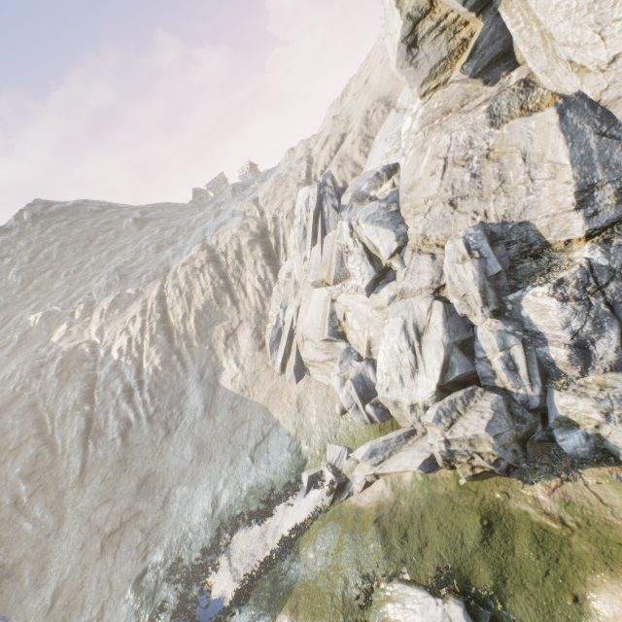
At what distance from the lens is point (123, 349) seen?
39344 millimetres

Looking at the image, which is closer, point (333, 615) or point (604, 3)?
point (604, 3)

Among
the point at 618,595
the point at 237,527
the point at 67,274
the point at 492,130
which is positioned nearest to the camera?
the point at 618,595

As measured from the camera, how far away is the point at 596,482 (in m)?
10.2

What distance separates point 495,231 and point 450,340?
536 centimetres

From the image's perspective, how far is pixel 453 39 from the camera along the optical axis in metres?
15.4

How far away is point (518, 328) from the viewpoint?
13.2 meters

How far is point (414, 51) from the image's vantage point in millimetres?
16438

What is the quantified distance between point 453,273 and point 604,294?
525cm

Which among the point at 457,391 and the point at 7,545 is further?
the point at 7,545

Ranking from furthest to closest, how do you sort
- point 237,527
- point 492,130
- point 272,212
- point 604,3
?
point 272,212
point 237,527
point 492,130
point 604,3

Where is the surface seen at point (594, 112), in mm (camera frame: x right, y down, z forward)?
(10376, -7279, 11391)

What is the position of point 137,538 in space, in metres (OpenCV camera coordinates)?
(-12.45, 16.35, 22.31)

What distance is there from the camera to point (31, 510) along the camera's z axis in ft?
89.9

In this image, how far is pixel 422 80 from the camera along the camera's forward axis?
1736 centimetres

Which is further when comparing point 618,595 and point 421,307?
point 421,307

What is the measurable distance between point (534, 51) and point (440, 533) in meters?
19.0

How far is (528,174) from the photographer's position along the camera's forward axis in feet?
42.8

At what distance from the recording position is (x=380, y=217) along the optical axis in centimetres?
1930

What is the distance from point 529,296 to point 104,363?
43.3 metres

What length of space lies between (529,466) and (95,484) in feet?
108

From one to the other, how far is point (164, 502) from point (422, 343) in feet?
75.3

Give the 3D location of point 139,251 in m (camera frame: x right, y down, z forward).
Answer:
(-36.20, -12.61, 65.62)
